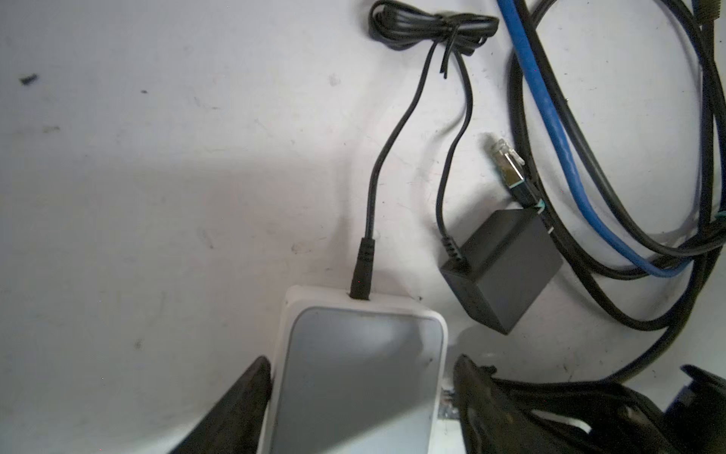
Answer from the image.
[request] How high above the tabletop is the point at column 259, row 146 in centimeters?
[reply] 0.0
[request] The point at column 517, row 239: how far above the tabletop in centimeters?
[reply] 2.4
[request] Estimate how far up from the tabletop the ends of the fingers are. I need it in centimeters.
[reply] 2.5
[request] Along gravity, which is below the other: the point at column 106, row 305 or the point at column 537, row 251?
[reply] point at column 106, row 305
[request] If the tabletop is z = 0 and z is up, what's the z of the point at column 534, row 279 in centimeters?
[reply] 2.4
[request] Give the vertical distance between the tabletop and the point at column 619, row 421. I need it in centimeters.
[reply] 4.2
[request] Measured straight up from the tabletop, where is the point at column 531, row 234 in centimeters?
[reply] 2.5
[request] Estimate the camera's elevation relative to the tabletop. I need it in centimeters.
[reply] 11.3
